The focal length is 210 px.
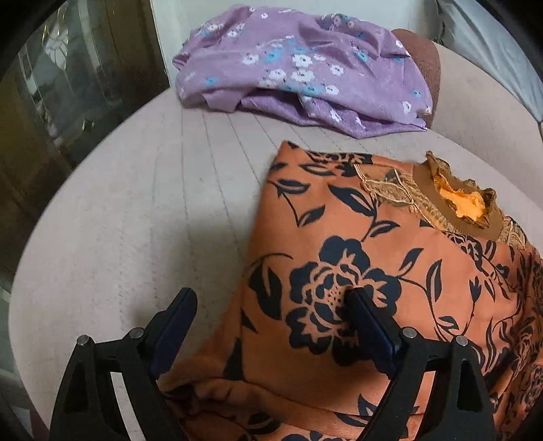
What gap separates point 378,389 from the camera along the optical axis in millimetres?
73

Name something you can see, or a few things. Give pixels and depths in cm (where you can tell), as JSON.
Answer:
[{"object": "purple flowered garment", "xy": [298, 68], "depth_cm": 19.6}, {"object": "glass-front cabinet", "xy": [61, 85]}, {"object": "brown cushion", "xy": [424, 54]}, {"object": "pale sofa seat", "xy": [143, 217], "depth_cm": 16.9}]

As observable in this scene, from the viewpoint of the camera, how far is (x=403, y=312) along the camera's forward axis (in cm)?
9.7

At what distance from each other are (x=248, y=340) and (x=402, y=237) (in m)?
0.120

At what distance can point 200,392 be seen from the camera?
0.081 m

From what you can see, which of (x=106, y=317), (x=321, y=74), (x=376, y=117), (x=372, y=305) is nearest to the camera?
(x=372, y=305)

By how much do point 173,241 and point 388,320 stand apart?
0.508 ft

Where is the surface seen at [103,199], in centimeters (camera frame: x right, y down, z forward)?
(-20.1, -4.0, 18.8)

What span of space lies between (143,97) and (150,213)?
778mm

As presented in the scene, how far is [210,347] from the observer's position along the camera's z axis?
10.1 centimetres

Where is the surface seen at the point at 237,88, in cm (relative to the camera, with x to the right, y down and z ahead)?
(-4.3, -18.8, 22.1)

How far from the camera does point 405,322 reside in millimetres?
94

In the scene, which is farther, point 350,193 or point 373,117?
point 373,117

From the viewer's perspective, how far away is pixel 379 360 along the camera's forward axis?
0.066 m

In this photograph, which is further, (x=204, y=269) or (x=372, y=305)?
(x=204, y=269)

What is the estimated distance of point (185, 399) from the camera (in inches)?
3.24

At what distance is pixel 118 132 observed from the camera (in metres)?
0.290

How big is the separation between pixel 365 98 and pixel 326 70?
0.062 metres
